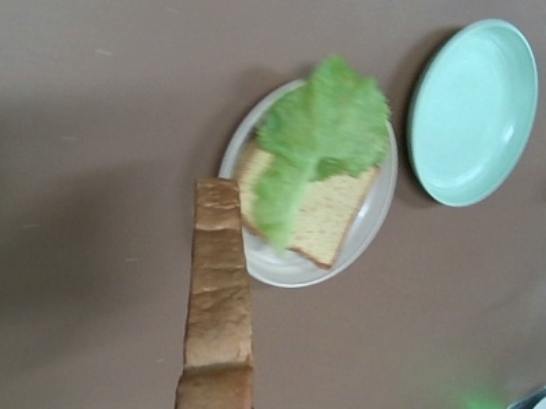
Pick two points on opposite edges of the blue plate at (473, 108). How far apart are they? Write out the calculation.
Actual size ~ 20.0 cm
Edges: (446, 204), (498, 21)
Size in the image = sqrt((498 - 446)**2 + (204 - 21)**2) = 190 px
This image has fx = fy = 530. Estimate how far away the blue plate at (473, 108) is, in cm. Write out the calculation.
Distance = focal length * actual size / size in the image = 530 * 20.0 / 190 = 55.8 cm
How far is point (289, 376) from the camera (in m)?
0.600
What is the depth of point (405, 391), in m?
0.730
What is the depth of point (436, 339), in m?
0.729
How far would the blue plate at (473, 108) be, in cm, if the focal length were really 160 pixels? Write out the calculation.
Distance = focal length * actual size / size in the image = 160 * 20.0 / 190 = 16.8 cm
